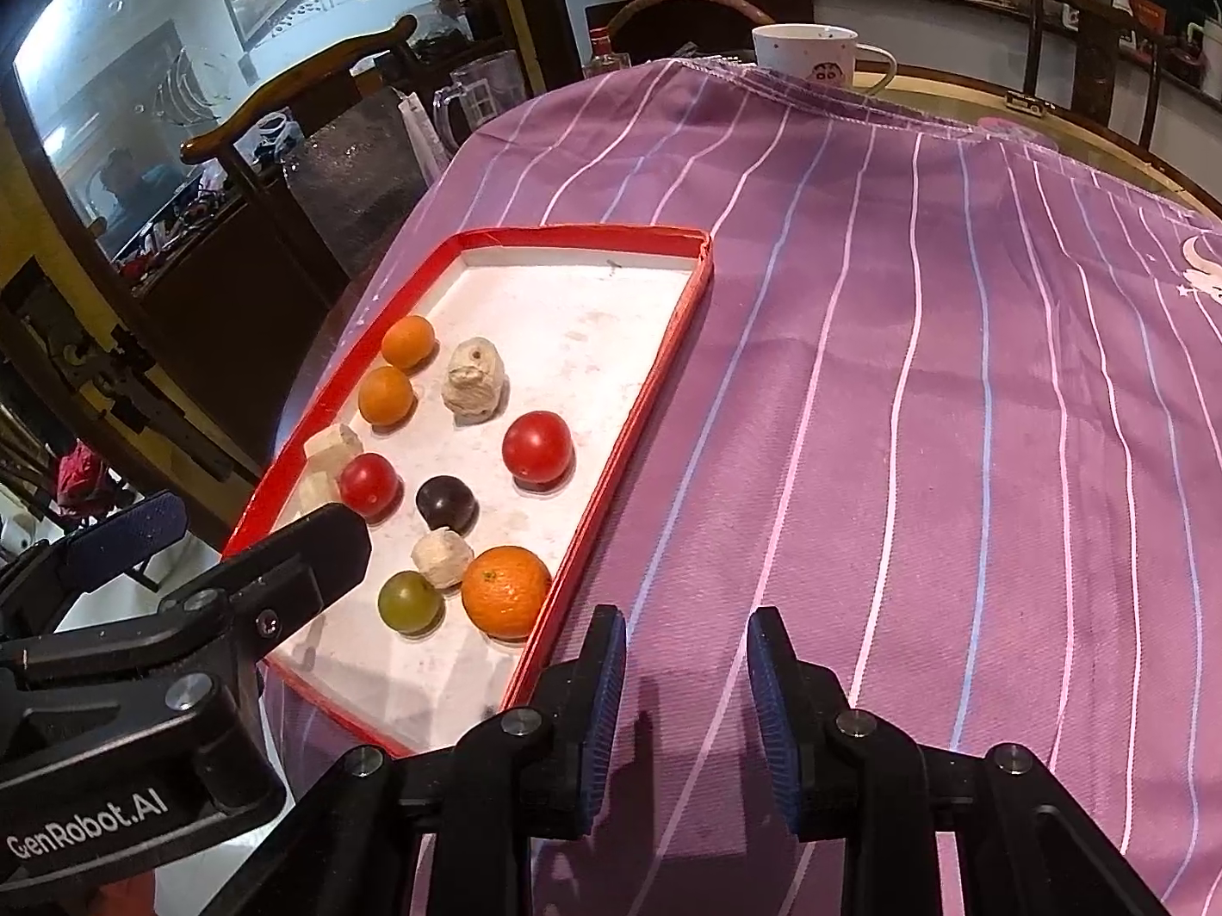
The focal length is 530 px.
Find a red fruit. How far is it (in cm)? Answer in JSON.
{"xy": [538, 447], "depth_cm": 21.9}
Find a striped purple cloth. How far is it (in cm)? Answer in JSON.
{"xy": [988, 412], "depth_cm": 22.3}
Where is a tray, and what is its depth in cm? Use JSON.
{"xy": [586, 315], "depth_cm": 29.6}
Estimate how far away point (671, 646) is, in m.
0.19
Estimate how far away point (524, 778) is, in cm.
6.9
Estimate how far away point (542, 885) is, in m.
0.15
